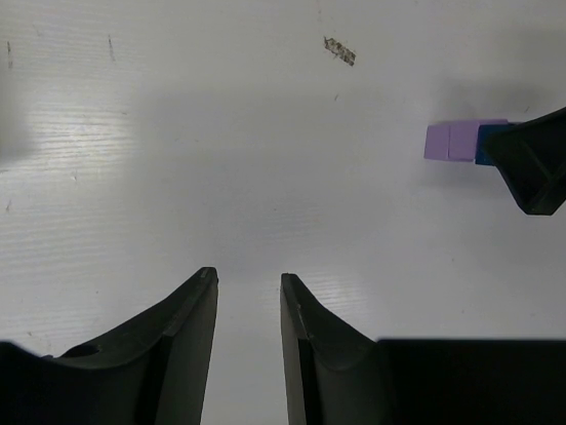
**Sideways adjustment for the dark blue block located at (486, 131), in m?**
right 0.174 metres

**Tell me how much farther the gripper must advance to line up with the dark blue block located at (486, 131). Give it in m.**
0.171 metres

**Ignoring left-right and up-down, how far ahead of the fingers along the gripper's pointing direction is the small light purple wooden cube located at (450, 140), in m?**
0.193 metres

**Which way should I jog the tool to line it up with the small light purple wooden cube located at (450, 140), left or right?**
right

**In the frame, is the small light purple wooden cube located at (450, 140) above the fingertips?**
yes

